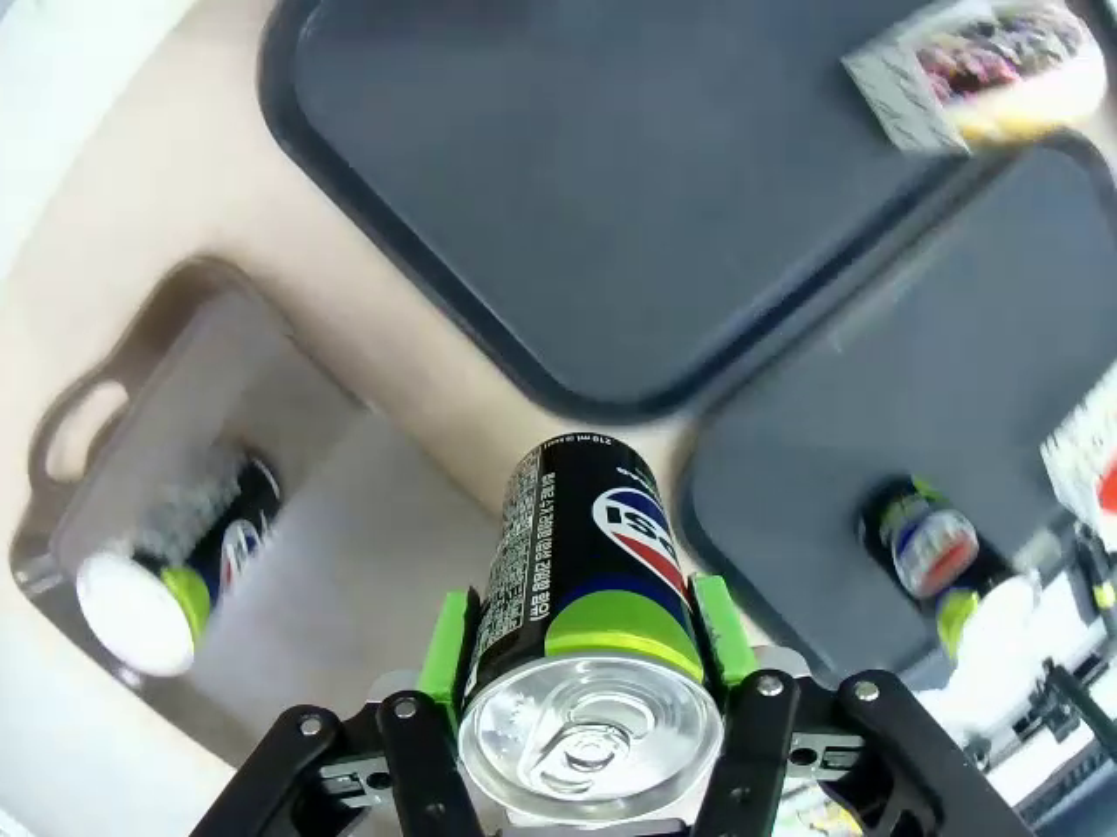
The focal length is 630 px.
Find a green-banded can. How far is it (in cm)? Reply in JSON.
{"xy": [590, 722], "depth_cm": 10.6}
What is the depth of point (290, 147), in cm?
22.6
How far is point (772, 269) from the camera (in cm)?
27.3
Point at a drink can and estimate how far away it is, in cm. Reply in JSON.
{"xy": [152, 585], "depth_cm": 18.1}
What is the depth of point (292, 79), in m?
0.22
